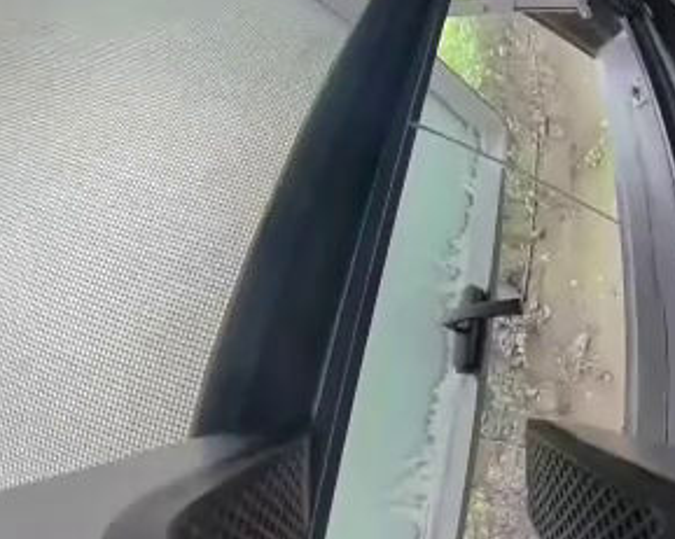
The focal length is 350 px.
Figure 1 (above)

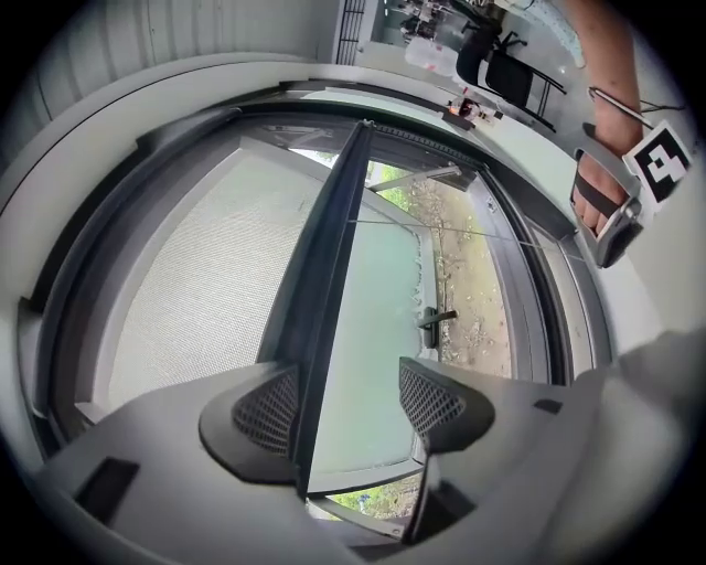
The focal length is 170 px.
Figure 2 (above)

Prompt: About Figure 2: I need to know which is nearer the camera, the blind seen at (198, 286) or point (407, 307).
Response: the blind seen at (198, 286)

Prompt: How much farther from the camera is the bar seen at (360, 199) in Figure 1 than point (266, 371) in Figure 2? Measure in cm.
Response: 6.5 cm

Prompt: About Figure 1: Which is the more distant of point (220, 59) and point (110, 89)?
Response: point (220, 59)

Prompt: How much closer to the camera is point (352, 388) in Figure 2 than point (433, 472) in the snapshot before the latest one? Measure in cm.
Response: 8.3 cm

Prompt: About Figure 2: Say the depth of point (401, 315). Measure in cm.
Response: 45.1 cm

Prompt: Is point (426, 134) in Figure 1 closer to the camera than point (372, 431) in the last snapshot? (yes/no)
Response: no

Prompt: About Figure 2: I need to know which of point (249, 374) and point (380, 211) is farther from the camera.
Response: point (380, 211)

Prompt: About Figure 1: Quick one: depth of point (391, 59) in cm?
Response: 14.6 cm

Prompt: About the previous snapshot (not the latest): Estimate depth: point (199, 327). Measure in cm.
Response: 32.6 cm

